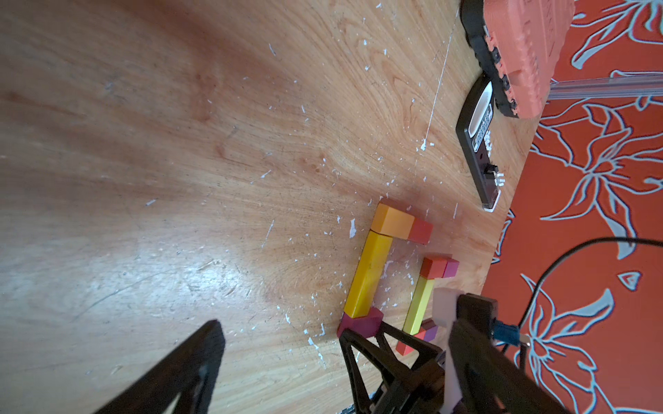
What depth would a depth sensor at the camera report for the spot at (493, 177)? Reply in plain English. Looks like 42.7 cm.
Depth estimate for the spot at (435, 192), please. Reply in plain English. About 34.0 cm from the camera.
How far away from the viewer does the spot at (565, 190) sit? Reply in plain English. It's roughly 64.9 cm from the lens.
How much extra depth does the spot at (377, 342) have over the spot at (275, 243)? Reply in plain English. That's about 13.7 cm.
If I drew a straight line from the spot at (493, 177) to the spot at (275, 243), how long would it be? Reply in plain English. Looks like 42.3 cm.
